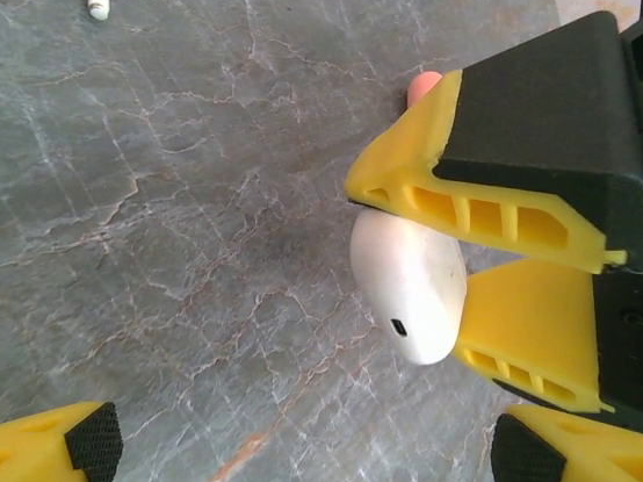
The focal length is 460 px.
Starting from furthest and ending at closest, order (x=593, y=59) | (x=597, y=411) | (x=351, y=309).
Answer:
(x=351, y=309) → (x=597, y=411) → (x=593, y=59)

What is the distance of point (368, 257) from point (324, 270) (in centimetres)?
7.3

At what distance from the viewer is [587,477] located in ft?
0.214

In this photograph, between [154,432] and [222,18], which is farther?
[222,18]

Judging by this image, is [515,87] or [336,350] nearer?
[515,87]

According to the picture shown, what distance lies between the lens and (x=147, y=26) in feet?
0.523

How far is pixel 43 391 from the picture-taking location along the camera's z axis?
113 millimetres

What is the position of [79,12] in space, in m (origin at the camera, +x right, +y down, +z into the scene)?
(-0.077, -0.073, 0.143)

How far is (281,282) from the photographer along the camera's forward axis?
176mm

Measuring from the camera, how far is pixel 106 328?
127 millimetres

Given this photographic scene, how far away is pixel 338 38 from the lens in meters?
0.238

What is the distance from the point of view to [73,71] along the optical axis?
137mm

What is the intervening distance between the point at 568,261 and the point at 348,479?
5.07 inches

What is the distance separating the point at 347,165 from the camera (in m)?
0.221

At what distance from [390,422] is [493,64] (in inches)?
6.02

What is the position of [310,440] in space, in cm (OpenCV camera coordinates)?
(-0.4, 7.5, 16.9)

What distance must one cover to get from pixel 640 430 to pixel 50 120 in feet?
0.604

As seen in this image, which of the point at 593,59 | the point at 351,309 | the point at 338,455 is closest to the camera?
the point at 593,59

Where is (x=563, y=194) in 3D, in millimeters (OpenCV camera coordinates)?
(45, -8, 86)

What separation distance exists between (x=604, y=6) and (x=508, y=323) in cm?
62.0

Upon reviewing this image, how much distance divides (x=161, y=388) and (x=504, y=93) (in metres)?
0.122

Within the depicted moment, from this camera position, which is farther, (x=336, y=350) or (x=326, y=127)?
(x=326, y=127)

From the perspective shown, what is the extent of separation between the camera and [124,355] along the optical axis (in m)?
0.129
